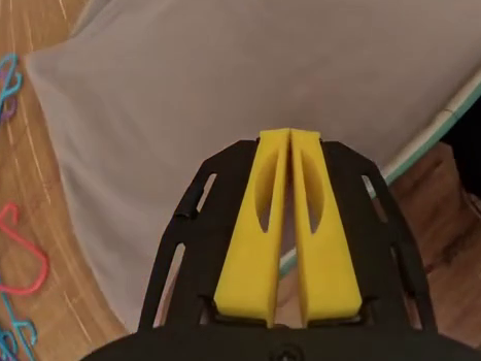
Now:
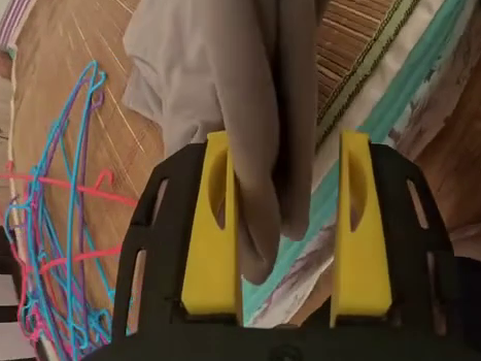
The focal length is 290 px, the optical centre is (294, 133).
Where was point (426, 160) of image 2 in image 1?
hidden
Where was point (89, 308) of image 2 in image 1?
out of view
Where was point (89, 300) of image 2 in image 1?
out of view
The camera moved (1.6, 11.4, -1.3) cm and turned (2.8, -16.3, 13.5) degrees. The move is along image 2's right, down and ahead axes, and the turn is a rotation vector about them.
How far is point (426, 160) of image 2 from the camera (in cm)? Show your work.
Match in image 1: hidden, so can't triangulate
Depth ≈ 68.2 cm
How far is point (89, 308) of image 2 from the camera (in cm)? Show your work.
Match in image 1: out of view, so can't triangulate
Depth ≈ 28.8 cm
